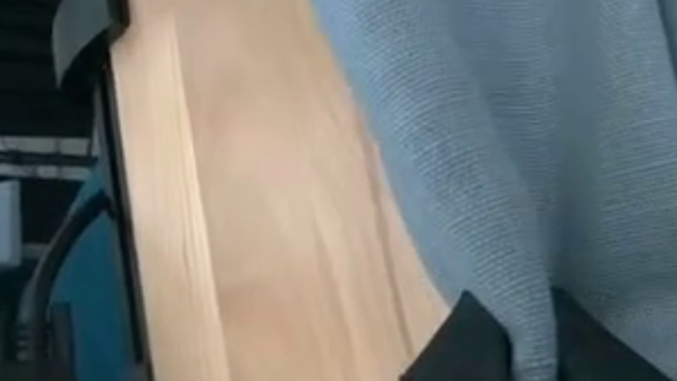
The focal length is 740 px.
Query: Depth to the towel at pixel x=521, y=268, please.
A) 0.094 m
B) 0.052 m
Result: A) 0.094 m
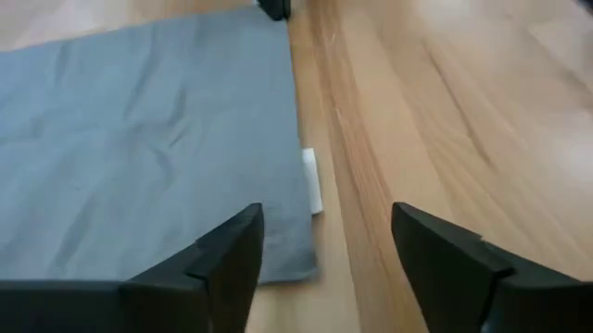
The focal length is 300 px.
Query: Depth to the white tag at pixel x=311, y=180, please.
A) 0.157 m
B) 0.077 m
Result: A) 0.157 m
